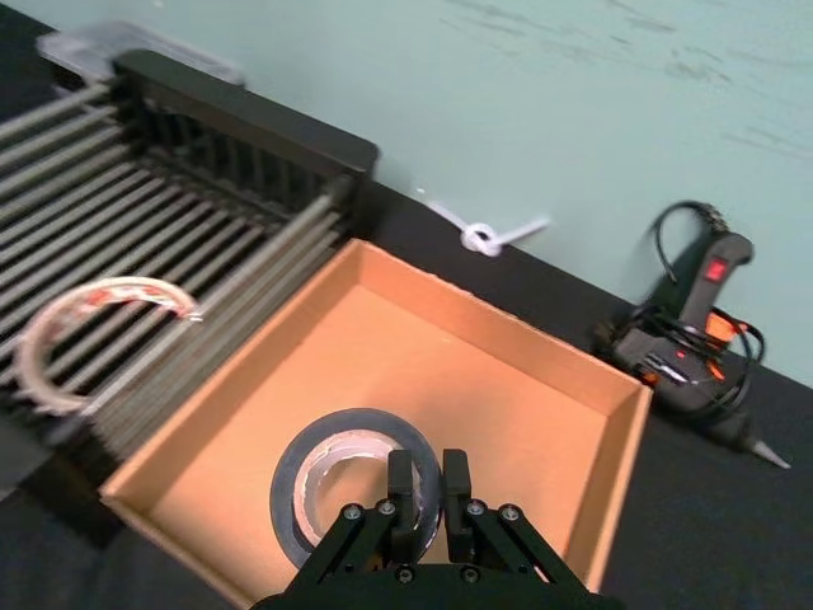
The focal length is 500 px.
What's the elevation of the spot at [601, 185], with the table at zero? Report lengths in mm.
Around 81mm

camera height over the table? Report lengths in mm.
Around 264mm

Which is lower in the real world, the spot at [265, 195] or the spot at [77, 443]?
The spot at [265, 195]

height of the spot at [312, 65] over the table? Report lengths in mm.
Around 78mm

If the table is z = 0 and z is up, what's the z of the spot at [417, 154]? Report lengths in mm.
Around 43mm

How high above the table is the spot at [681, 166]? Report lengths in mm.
Around 113mm

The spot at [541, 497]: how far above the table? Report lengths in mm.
Around 0mm

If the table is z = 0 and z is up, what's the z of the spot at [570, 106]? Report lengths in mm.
Around 122mm

